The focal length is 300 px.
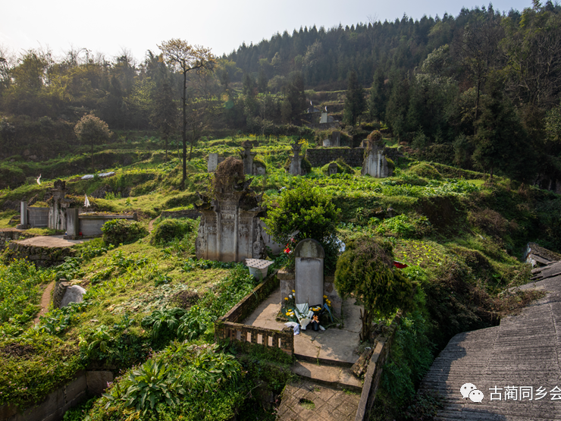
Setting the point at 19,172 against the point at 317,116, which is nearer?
the point at 19,172

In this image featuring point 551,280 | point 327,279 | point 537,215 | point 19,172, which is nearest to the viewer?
point 327,279

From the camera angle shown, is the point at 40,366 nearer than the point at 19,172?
Yes

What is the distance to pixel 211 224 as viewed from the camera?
11729mm

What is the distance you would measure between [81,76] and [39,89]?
8.78 metres

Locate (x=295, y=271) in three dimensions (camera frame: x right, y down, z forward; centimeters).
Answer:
(38, 161, 793)

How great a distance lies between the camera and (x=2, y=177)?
27.4 meters

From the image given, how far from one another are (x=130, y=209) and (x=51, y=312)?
1218 centimetres

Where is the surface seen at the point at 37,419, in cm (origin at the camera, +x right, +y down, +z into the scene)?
(-446, 384, 533)

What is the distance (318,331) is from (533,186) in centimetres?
2454

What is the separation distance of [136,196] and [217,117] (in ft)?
96.4

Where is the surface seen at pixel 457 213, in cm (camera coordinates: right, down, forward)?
(983, 17, 1720)

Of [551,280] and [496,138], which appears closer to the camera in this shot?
[551,280]

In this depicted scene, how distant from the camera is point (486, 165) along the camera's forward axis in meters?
22.5

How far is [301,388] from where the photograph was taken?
5474mm

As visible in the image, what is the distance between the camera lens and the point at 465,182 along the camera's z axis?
2121 centimetres

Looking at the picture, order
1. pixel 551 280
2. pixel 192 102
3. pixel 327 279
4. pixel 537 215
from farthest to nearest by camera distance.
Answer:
pixel 192 102
pixel 537 215
pixel 551 280
pixel 327 279

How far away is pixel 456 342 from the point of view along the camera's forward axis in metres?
8.45

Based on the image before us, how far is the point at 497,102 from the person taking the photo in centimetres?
2183

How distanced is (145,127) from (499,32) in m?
53.9

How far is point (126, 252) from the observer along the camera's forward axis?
12686 millimetres

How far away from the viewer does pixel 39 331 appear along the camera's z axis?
281 inches

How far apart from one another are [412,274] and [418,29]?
91.0m
